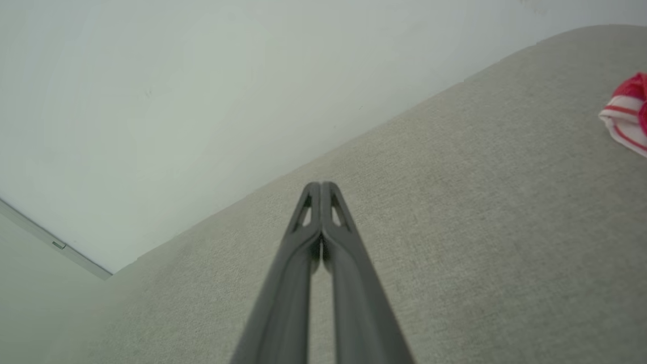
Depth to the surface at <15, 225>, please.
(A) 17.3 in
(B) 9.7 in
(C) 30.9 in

(C)

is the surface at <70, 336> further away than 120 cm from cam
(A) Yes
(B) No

(B)

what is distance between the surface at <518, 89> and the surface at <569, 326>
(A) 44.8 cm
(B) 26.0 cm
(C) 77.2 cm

(B)

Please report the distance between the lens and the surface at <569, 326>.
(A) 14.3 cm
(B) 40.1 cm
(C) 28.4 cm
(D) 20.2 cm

(A)

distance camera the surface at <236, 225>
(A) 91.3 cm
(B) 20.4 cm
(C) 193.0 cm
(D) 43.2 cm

(D)

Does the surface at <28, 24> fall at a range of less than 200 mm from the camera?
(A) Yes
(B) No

(B)

